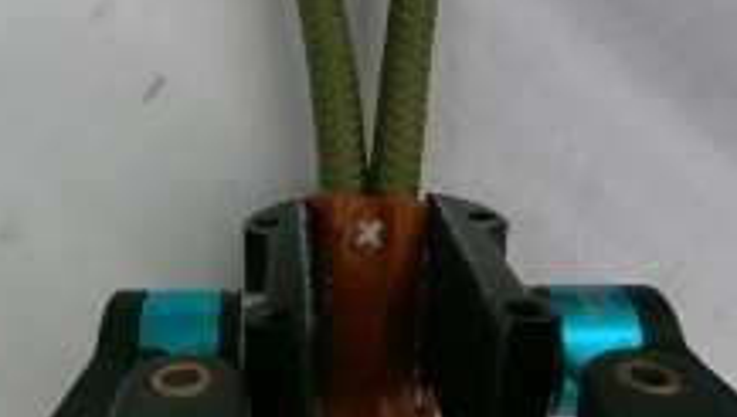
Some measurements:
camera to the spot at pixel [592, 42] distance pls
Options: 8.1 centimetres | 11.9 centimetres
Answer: 11.9 centimetres
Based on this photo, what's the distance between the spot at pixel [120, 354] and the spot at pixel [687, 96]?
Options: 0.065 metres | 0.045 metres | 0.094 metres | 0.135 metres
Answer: 0.094 metres
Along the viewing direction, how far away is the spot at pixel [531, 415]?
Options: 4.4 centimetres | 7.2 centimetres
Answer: 7.2 centimetres
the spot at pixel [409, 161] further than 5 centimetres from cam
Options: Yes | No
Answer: Yes
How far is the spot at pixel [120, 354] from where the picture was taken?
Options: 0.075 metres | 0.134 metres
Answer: 0.075 metres
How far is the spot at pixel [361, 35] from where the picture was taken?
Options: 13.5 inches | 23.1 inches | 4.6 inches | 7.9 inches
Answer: 4.6 inches
